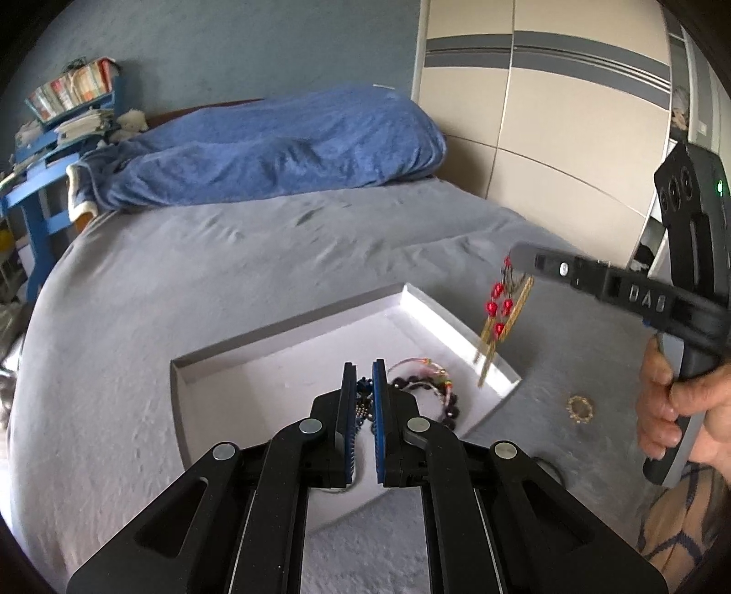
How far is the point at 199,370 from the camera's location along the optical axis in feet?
0.798

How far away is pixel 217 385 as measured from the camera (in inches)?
9.70

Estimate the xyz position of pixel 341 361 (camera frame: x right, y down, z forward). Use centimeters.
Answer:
(-2.5, 6.2, 29.0)

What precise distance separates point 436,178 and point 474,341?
3.111 ft

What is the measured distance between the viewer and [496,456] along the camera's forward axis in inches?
2.51

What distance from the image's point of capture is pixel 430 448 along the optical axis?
6.7 centimetres

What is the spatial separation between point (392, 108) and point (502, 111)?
2.442 ft

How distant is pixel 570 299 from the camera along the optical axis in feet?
1.392

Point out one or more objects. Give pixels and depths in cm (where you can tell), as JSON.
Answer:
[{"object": "dark blue bead chain", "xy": [363, 402]}, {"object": "blue blanket", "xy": [283, 146], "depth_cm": 80.8}, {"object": "shallow white box", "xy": [293, 338], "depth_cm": 29.6}, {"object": "dark bead bracelet", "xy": [450, 407]}, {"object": "grey bedspread", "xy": [229, 256], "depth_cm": 45.5}, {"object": "wardrobe", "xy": [548, 114], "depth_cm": 91.5}]

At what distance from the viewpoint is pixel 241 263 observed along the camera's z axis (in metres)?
0.440

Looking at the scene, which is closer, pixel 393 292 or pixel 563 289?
pixel 393 292

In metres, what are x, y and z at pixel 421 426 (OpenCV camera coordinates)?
(0.016, 0.036, 0.075)

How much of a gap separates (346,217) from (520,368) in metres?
0.497

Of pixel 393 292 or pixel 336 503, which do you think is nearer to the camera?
pixel 336 503

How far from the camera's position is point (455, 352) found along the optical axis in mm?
312

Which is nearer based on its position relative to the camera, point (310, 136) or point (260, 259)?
point (260, 259)

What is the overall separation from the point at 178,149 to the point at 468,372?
3.368 ft

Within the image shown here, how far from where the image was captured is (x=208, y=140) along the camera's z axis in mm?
791
